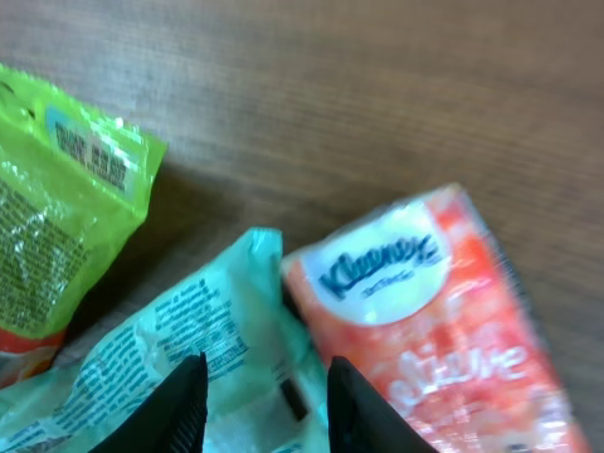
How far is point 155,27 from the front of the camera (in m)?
0.156

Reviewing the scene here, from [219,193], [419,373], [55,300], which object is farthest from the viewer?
[219,193]

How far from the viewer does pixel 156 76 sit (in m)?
0.153

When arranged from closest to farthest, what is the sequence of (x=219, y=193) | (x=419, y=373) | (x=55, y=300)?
(x=419, y=373), (x=55, y=300), (x=219, y=193)

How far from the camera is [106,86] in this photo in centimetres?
15.6

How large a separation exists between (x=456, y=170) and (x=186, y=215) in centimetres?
9.3

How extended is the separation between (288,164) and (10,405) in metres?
0.124

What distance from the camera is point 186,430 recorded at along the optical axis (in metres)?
0.075

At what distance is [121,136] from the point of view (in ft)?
0.386

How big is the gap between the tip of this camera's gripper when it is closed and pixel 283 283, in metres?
0.027

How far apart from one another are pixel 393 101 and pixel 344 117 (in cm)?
1.7

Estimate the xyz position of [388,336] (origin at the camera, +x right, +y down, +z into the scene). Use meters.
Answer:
(0.021, 0.027, 0.103)

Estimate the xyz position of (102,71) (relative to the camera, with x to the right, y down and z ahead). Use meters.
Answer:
(-0.080, -0.063, 0.157)

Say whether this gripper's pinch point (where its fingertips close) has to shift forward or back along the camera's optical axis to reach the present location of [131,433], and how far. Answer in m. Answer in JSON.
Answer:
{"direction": "back", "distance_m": 0.037}

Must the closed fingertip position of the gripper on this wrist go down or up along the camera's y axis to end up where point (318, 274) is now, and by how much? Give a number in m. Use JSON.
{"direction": "up", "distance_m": 0.022}

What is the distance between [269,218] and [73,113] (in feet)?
0.233

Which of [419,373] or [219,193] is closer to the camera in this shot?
[419,373]

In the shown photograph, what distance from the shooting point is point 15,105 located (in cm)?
12.8

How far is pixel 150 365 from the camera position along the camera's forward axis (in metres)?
0.107

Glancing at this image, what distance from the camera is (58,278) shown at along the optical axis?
4.76 inches

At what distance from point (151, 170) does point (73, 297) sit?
0.164 ft

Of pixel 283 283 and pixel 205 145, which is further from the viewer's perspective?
pixel 205 145

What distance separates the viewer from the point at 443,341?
103 millimetres

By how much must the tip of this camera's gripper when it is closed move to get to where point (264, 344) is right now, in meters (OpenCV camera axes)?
(-0.001, -0.004, 0.010)

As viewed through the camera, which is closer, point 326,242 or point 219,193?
point 326,242

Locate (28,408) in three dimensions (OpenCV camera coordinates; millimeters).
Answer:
(-87, 58, 122)

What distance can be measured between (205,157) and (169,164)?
0.048 feet
